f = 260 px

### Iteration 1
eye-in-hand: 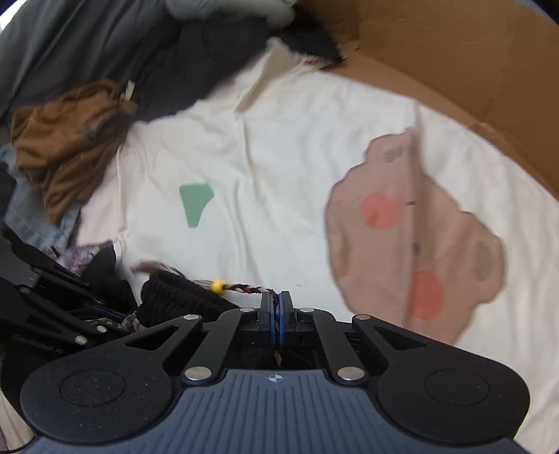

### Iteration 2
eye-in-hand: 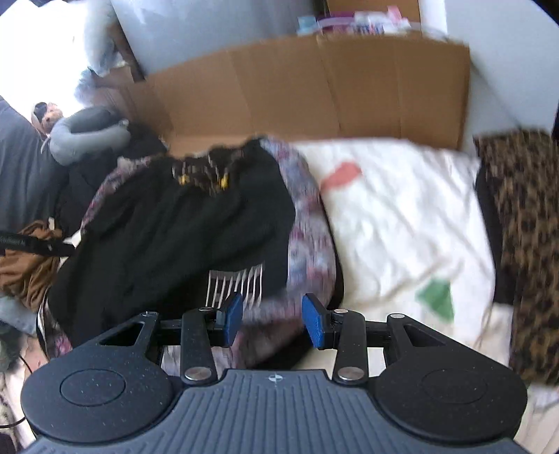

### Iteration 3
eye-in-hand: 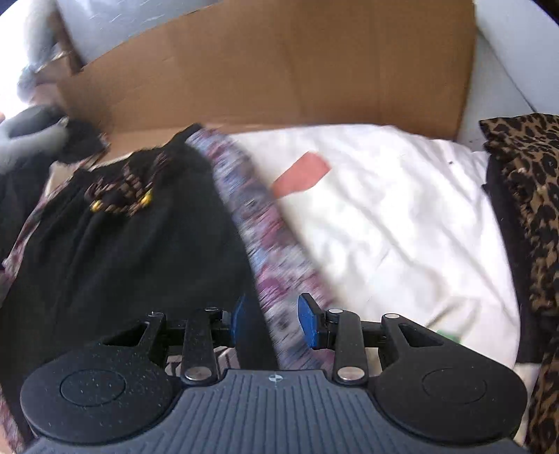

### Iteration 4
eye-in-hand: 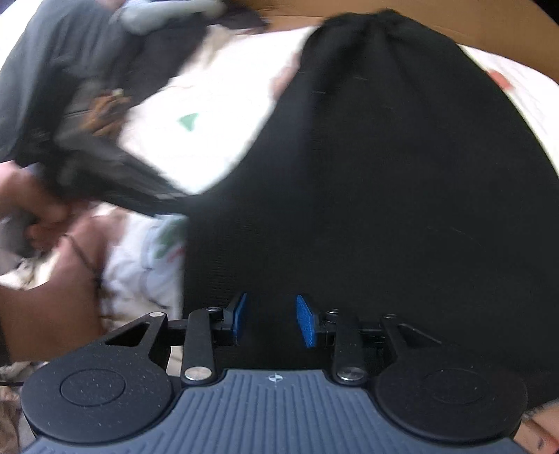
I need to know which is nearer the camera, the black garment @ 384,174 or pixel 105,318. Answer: black garment @ 384,174
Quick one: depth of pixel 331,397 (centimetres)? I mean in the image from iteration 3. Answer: 5
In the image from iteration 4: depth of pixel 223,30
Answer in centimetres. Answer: 43
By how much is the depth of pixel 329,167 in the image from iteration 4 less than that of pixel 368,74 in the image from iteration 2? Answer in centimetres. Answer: 11
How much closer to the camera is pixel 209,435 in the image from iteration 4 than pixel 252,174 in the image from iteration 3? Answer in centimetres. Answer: 23
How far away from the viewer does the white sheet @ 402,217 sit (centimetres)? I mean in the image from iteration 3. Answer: 23
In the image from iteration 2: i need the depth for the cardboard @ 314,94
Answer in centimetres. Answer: 43
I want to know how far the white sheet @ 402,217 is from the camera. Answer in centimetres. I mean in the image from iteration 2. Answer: 32
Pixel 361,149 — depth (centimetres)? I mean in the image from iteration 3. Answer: 28
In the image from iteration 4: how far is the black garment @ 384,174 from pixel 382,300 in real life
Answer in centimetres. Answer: 11
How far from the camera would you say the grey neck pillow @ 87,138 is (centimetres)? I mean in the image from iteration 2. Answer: 53
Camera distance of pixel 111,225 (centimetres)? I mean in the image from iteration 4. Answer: 31
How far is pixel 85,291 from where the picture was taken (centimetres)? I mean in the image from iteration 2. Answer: 36
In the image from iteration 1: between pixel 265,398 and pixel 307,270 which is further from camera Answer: pixel 307,270
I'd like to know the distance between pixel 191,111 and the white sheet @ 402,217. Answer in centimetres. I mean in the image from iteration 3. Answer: 41
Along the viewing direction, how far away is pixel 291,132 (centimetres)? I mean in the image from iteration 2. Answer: 53
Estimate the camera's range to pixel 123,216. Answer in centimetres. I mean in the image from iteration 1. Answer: 27
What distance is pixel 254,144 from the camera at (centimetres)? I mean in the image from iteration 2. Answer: 46
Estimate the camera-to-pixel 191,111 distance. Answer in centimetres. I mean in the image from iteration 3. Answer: 43
